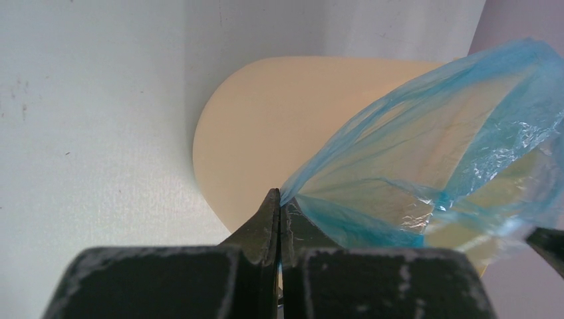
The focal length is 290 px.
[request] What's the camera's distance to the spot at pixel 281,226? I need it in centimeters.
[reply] 9.6 centimeters
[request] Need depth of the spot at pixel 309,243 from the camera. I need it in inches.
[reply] 3.1 inches
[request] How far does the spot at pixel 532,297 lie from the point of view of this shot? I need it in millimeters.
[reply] 677 millimeters
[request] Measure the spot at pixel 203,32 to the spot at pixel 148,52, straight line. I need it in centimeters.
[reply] 5.5 centimeters
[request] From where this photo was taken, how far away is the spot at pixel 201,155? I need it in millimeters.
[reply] 280 millimeters
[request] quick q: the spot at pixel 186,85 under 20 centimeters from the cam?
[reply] no
